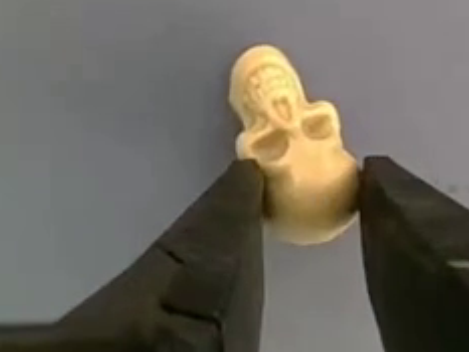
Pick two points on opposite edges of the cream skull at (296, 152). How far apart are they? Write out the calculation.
Physical size ~ 3.4 cm
Endpoints: (249, 52), (335, 235)
Apparent size = sqrt((335 - 249)**2 + (235 - 52)**2) = 202 px
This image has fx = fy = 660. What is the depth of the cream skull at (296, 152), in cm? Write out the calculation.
Distance from the camera = focal length * physical size / apparent size = 660 * 3.4 / 202 = 11.1 cm
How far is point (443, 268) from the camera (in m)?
0.071
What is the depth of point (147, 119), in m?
0.116
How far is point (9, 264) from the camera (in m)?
0.116
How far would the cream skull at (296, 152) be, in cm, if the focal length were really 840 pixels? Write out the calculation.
Distance from the camera = focal length * physical size / apparent size = 840 * 3.4 / 202 = 14.1 cm
